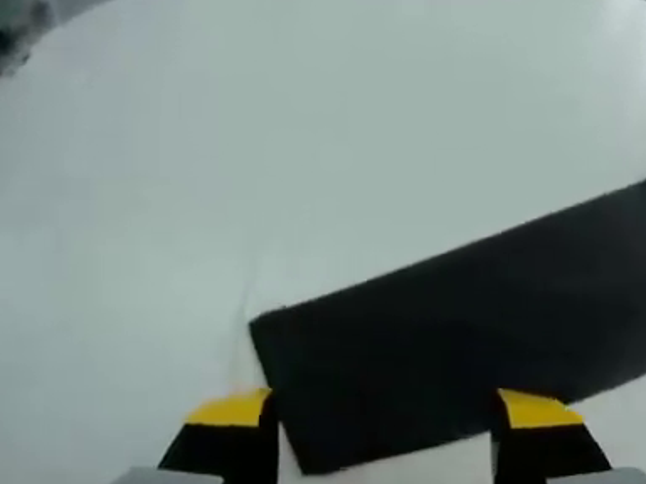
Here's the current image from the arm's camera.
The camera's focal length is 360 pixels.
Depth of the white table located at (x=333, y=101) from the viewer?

Roughly 27.7 centimeters.

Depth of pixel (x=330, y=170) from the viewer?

Roughly 23.6 centimeters.

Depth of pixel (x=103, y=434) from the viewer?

Roughly 15.9 centimeters.

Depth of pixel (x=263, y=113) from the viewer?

Roughly 28.1 centimeters.

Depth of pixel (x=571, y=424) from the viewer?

Roughly 6.8 centimeters.

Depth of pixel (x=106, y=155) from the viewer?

Roughly 29.1 centimeters.

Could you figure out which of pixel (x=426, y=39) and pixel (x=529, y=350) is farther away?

Pixel (x=426, y=39).

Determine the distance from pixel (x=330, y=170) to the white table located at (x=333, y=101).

Roughly 7.9 centimeters.

